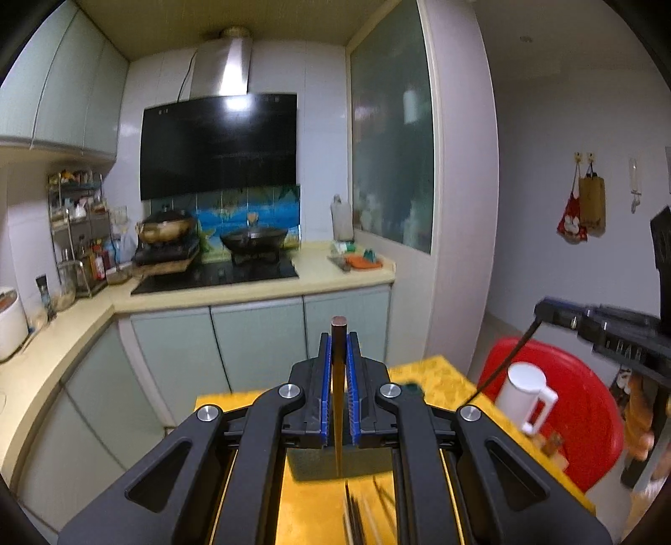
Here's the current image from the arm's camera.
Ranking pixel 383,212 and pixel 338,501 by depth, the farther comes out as pixel 383,212.
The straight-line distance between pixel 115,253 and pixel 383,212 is 139.6 centimeters.
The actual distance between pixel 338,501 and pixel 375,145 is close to 130.4 centimeters.
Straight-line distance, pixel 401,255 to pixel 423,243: 15.8 centimeters.
